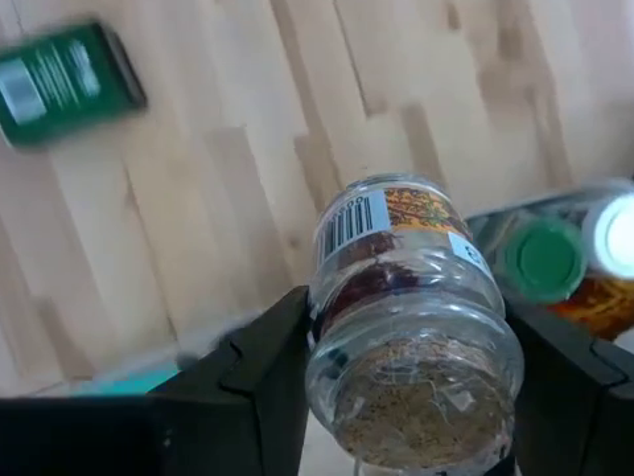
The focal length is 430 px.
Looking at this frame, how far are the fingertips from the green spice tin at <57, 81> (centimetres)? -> approx. 28.1 centimetres
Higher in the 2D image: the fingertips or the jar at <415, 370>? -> the fingertips
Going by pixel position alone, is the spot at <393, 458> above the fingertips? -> no
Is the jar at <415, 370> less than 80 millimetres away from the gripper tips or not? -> yes
